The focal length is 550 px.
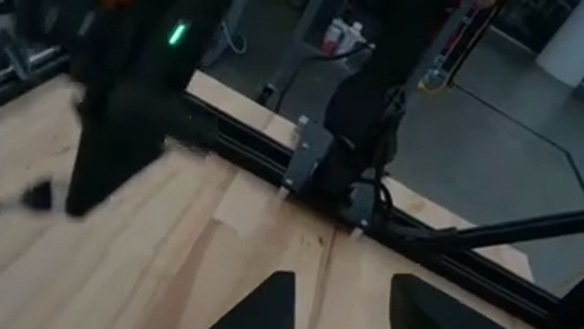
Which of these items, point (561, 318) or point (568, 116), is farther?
point (568, 116)

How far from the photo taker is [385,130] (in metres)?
0.640

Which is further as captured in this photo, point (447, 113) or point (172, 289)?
point (447, 113)

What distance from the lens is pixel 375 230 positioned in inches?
27.43

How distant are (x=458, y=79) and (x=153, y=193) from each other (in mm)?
4534

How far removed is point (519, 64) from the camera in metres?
5.785

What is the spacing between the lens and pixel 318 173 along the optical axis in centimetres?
68.9

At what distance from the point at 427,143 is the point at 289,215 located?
112.04 inches

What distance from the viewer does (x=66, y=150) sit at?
1.865 ft

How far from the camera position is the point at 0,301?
0.401 m

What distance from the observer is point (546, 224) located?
0.644 m

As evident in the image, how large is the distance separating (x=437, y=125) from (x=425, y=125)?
0.146 metres

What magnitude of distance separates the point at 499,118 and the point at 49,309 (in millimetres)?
4573

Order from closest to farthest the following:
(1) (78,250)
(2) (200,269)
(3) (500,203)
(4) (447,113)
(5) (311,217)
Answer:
(1) (78,250) < (2) (200,269) < (5) (311,217) < (3) (500,203) < (4) (447,113)

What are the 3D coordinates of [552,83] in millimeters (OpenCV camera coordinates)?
(2785, -863, 5807)

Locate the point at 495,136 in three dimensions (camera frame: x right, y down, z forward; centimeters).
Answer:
(153.6, -20.5, 408.6)

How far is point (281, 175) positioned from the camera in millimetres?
692

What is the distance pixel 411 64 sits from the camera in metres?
0.605

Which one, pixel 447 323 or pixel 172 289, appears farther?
pixel 172 289

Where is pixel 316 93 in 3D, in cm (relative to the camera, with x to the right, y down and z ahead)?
(13.0, -37.2, 291.7)

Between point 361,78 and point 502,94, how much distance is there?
15.685 feet

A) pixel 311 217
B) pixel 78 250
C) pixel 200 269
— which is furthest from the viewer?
pixel 311 217

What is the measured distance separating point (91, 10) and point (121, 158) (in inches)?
3.49
